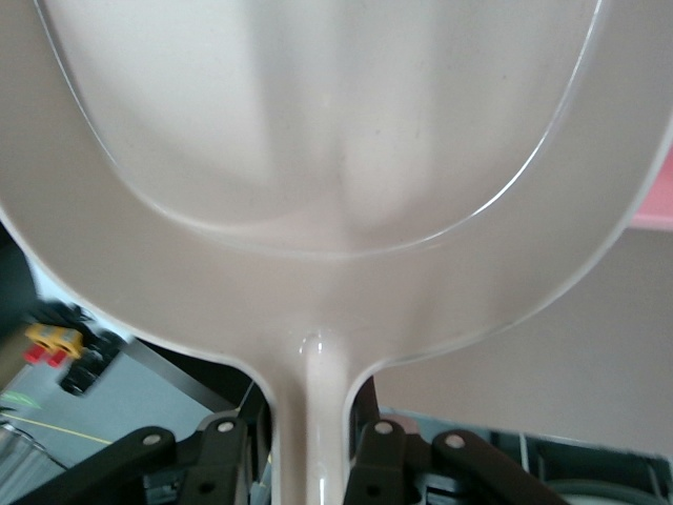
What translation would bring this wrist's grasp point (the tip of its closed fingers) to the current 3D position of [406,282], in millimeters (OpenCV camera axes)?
(37, -52, 1)

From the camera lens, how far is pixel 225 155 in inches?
6.57

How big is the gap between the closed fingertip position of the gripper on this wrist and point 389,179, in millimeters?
99

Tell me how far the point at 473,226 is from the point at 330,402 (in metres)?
0.09

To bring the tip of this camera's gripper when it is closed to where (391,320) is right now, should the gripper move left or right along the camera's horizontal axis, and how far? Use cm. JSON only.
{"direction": "right", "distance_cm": 3.0}

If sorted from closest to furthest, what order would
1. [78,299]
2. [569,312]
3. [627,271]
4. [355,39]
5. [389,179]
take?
[78,299] < [355,39] < [389,179] < [627,271] < [569,312]

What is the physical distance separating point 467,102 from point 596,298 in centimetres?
43.2

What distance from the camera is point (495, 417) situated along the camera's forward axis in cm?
69.2

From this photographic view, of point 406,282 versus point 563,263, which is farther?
point 406,282

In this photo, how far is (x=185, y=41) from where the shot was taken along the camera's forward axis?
0.15m

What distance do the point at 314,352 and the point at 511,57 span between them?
12.7 centimetres

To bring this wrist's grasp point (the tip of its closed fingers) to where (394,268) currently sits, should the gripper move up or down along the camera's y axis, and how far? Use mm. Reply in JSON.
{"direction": "up", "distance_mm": 57}

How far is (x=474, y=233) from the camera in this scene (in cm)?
16.5

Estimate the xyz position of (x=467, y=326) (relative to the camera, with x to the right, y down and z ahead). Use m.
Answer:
(0.043, 0.024, 0.138)

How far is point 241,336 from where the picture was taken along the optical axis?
144 mm

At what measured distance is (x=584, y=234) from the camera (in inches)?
5.20

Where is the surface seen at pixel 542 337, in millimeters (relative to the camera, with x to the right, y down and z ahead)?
(273, 108, 547)

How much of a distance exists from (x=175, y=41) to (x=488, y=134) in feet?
0.40

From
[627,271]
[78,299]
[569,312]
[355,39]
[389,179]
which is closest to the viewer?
[78,299]

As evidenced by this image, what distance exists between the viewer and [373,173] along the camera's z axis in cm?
16.9

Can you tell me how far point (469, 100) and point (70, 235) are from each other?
0.15 metres

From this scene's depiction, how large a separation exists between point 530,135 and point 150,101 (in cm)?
14.7

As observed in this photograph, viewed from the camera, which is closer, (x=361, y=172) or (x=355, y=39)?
(x=355, y=39)

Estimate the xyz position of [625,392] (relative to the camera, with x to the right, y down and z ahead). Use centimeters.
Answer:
(40.3, 19.2, 57.0)

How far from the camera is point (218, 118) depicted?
0.528 ft

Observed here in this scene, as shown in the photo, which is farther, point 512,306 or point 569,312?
point 569,312

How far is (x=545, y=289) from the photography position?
13.2 cm
